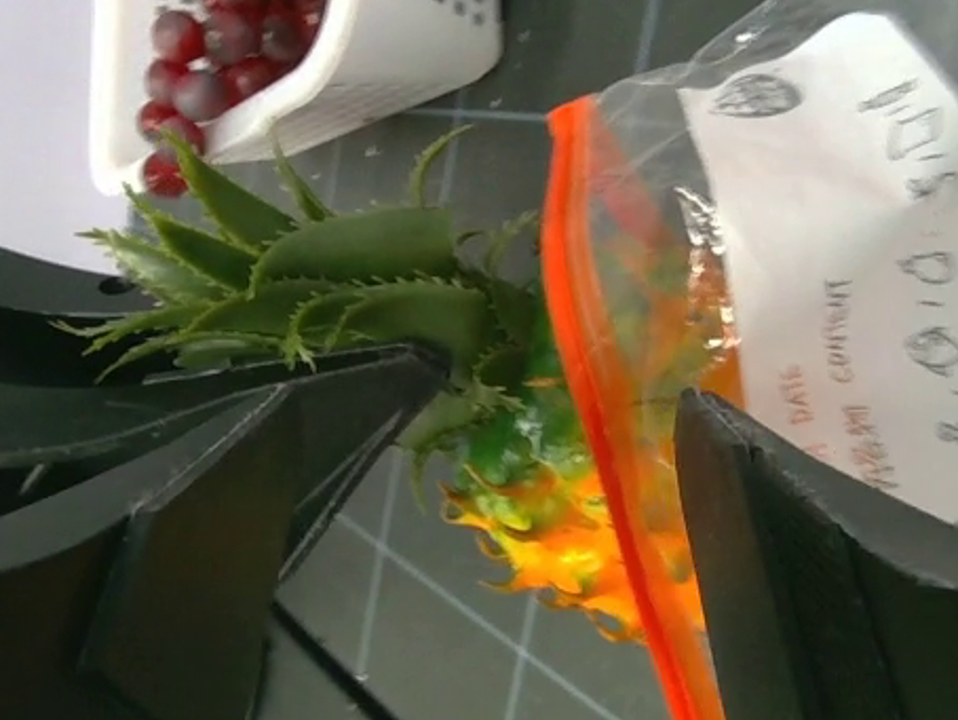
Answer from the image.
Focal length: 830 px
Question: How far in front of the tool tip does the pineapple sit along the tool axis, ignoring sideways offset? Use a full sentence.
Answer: Counting only the direction the gripper points, the pineapple is ahead of the jaw tips by 2.8 centimetres.

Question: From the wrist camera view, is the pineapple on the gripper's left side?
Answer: Yep.

